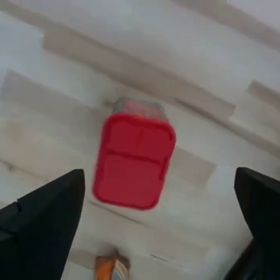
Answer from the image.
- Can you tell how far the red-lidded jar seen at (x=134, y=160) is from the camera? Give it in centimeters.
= 16.7
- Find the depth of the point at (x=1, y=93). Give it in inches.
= 9.4
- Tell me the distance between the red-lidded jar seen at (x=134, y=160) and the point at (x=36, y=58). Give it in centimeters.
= 13.9
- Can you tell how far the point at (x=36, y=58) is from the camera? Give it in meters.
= 0.228
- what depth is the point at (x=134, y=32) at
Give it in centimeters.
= 21.9
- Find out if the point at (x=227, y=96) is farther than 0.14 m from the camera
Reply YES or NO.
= YES
